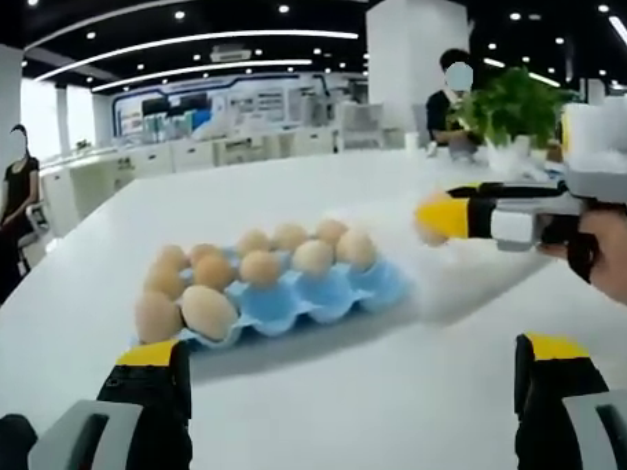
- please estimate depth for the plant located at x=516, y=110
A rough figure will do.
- ~60 cm
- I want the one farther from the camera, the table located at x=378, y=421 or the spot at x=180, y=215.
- the spot at x=180, y=215
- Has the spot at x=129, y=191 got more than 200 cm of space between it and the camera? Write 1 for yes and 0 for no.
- 0
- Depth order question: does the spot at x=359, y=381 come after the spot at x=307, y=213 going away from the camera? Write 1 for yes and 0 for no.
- 0
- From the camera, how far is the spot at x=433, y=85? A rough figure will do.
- ~309 cm
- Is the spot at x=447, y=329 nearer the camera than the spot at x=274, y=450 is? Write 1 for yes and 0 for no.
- 0
